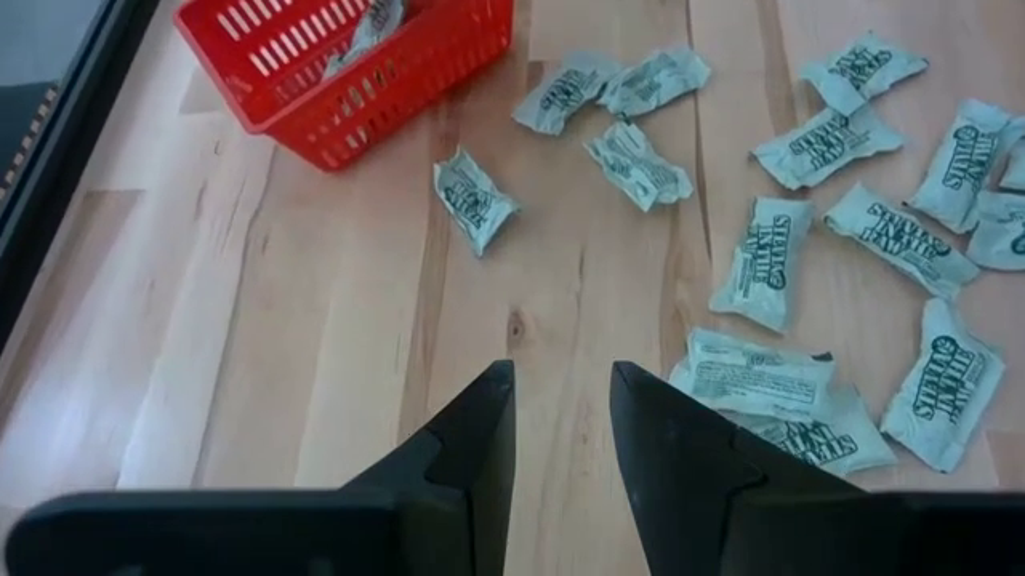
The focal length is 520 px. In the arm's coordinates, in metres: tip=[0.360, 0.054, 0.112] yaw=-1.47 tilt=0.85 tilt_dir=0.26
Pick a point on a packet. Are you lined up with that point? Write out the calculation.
Packet: at (937, 405)
Spot straight below the gripper: (592, 464)
Offset right in the picture ≈ 0.122 m
Offset up in the picture ≈ 0.015 m
Picture right, in the arm's axes = (cos(yaw), sin(yaw)) = (cos(-1.47), sin(-1.47)) = (0.101, -0.995)
Picture up, in the arm's axes = (-sin(yaw), cos(yaw)) = (0.995, 0.101)
Move = offset right · picture right + offset up · picture up = 0.122 · (0.101, -0.995) + 0.015 · (0.995, 0.101) = (0.027, -0.120) m
Target = tip + move = (0.360, 0.054) + (0.027, -0.120) = (0.387, -0.066) m
Length of the move = √(0.027² + (-0.120)²) = 0.123 m
Lined up (within 0.02 m)? 0.123 ≥ 0.02, so no
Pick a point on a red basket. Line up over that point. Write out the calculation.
Red basket: at (265, 42)
Spot straight below the gripper: (592, 464)
Offset right in the picture ≈ -0.166 m
Offset up in the picture ≈ 0.230 m
Picture right, in the arm's axes = (cos(yaw), sin(yaw)) = (cos(-1.47), sin(-1.47)) = (0.101, -0.995)
Picture up, in the arm's axes = (-sin(yaw), cos(yaw)) = (0.995, 0.101)
Move = offset right · picture right + offset up · picture up = -0.166 · (0.101, -0.995) + 0.230 · (0.995, 0.101) = (0.212, 0.188) m
Target = tip + move = (0.360, 0.054) + (0.212, 0.188) = (0.572, 0.242) m
Length of the move = √(0.212² + 0.188²) = 0.283 m
Already lined up (within 0.02 m)? 0.283 ≥ 0.02, so no
